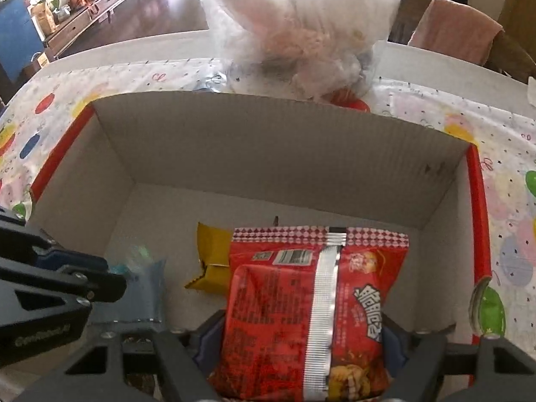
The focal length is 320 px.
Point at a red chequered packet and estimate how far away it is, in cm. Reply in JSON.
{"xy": [302, 336], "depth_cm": 11.9}
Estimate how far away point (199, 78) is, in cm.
36.0
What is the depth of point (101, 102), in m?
0.192
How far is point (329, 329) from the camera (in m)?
0.119
